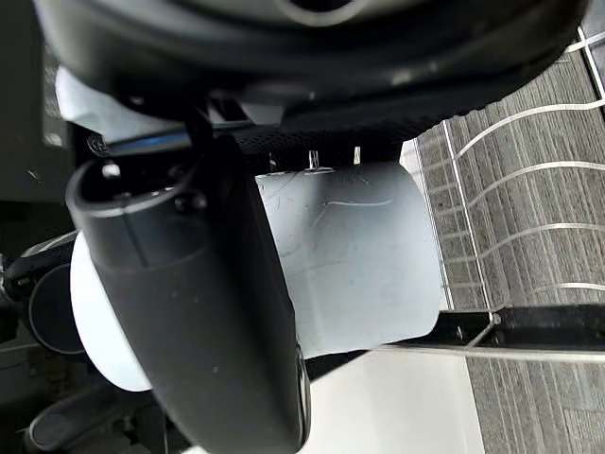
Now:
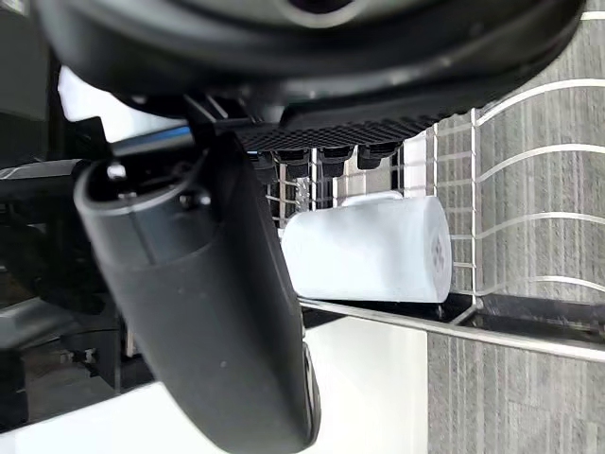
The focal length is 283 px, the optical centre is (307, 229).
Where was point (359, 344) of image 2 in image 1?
[394, 374]
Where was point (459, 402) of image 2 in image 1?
[513, 418]
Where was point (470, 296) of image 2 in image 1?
[486, 313]
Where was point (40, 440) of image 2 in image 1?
out of view
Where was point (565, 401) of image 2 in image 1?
out of view
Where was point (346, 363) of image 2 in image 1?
[384, 396]
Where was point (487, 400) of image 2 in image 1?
[541, 412]
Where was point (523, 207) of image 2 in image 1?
[532, 207]
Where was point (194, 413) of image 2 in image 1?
on the gripper
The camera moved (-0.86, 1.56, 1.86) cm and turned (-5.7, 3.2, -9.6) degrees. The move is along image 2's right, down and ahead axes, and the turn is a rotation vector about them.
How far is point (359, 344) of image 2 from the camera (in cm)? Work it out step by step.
In image 1: (394, 374)
Lens distortion: small
Corrected for the turn = (394, 374) rotated by (5.7, -3.2, 9.6) degrees = (352, 349)
Shift in x = 352 - 359 = -7 px, too small to triangulate
Estimated depth ≈ 43.8 cm
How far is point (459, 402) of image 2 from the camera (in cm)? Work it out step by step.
In image 1: (513, 418)
Lens distortion: small
Corrected for the turn = (513, 418) rotated by (5.7, -3.2, 9.6) degrees = (450, 401)
Shift in x = 450 - 459 = -9 px, too small to triangulate
Estimated depth ≈ 60.7 cm
